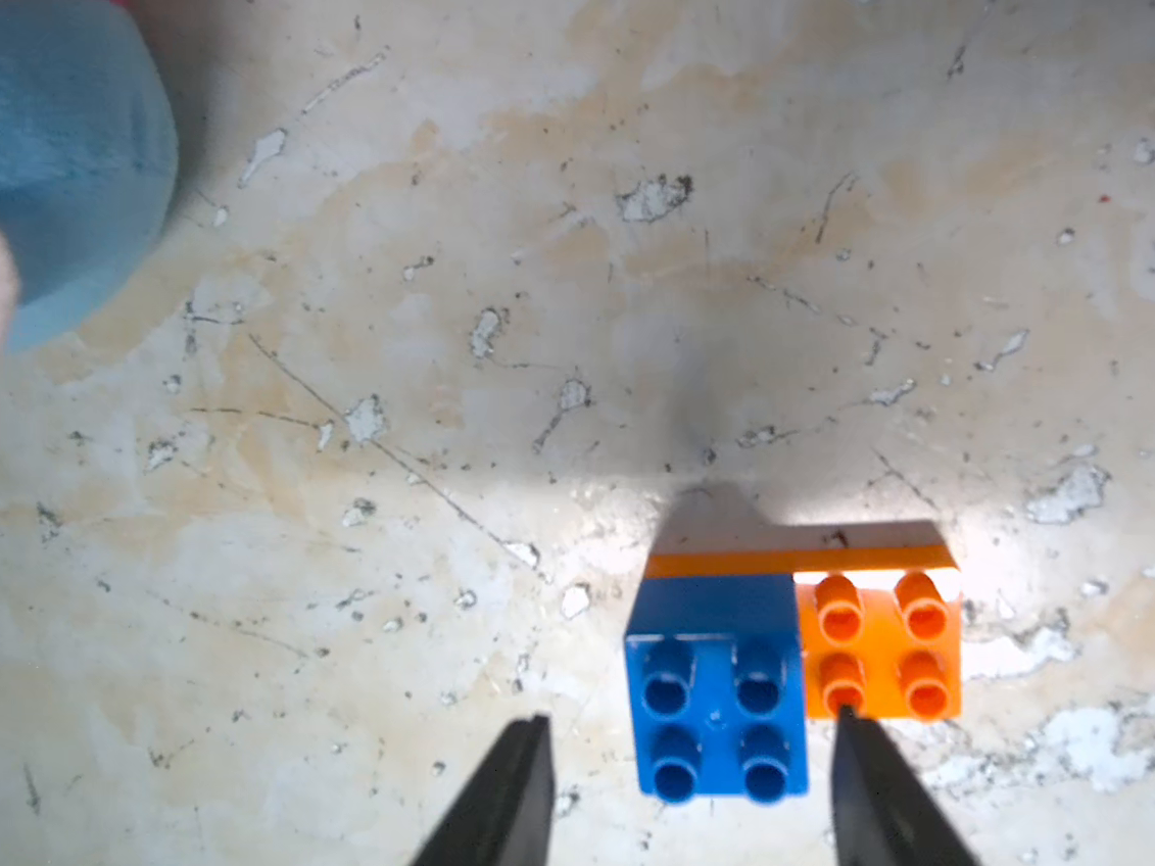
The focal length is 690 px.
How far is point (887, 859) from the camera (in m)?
0.064
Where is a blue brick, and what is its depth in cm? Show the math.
Pixel: (738, 707)
Opposite edges: (631, 694), (802, 687)
Apparent size = sqrt((802 - 631)**2 + (694 - 687)**2) = 171 px
True size ~ 2.7 cm
Depth = focal length * true size / apparent size = 690 * 2.7 / 171 = 10.9 cm
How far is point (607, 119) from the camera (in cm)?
13.1
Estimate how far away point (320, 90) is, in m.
0.135
